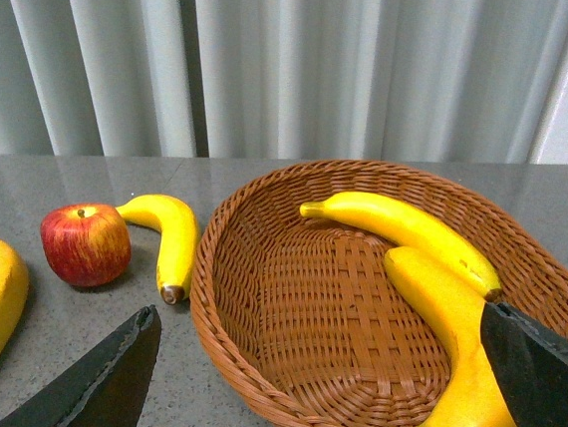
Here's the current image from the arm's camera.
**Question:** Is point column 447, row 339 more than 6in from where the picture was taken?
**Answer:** Yep.

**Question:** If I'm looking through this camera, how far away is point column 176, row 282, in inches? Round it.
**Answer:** Approx. 12in.

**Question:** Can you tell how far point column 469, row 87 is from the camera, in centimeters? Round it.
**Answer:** Approx. 61cm.

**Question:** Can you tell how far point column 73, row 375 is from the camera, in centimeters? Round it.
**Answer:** Approx. 7cm.

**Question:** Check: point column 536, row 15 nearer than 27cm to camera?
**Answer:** Nope.

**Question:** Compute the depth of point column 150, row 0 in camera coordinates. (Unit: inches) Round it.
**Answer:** Approx. 22in.

